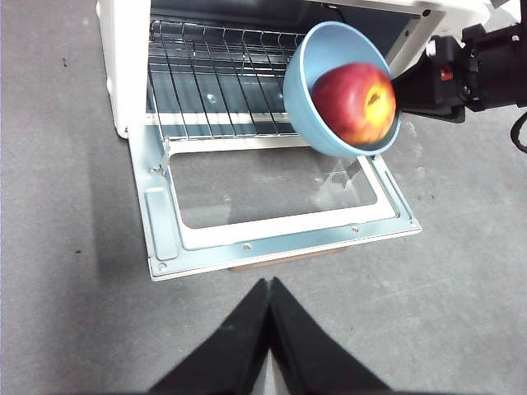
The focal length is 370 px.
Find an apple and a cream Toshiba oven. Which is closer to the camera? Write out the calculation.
Apple: at (354, 96), depth ≈ 34.5 cm
Cream Toshiba oven: at (235, 191), depth ≈ 42.5 cm
Comparison: 34.5 < 42.5
Closer: apple
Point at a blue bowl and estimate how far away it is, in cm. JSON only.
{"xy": [332, 44], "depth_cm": 37.7}
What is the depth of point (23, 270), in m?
0.314
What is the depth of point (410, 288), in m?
0.428
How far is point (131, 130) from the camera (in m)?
0.376
